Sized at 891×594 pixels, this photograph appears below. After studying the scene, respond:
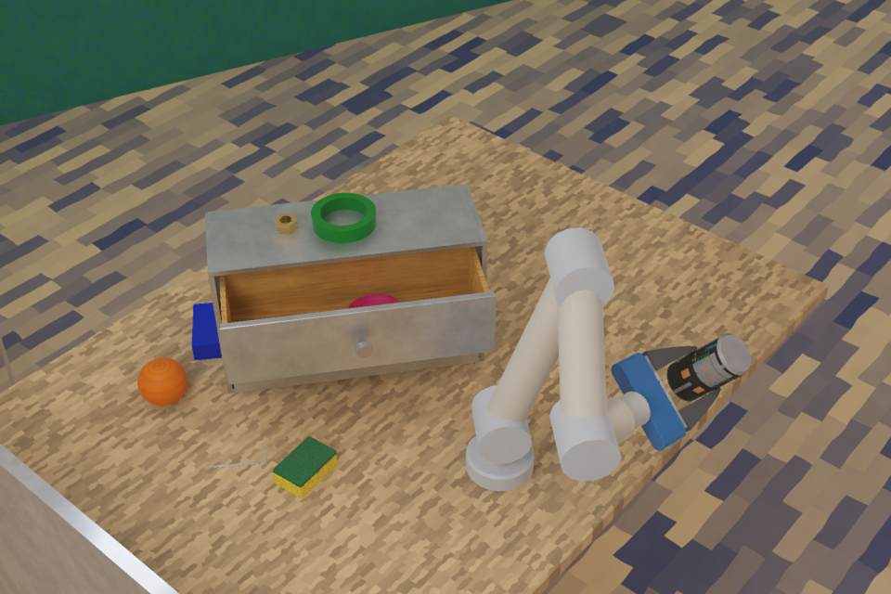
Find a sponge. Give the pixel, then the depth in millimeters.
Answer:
[304, 467], 1851 millimeters

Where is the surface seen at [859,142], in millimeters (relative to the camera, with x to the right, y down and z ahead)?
(1381, -515, 3986)

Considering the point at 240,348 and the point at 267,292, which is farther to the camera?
the point at 267,292

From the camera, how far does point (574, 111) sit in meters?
4.139

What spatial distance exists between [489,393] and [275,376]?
0.332 metres

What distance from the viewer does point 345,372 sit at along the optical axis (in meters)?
2.023

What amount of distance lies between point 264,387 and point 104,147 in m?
2.231

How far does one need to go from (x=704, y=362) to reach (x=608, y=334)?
0.384m

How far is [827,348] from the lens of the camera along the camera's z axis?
321.3 centimetres

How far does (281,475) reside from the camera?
1.839 meters

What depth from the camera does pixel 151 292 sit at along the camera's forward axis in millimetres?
3399

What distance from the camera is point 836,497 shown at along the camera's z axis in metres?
2.817

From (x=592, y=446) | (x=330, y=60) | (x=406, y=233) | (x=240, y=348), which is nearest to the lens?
(x=592, y=446)

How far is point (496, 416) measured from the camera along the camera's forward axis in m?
1.789

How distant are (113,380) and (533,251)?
2.682ft

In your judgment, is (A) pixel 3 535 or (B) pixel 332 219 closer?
(A) pixel 3 535

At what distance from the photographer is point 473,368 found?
206.5cm

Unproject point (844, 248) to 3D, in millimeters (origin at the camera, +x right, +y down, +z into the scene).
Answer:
(1182, -144, 3548)
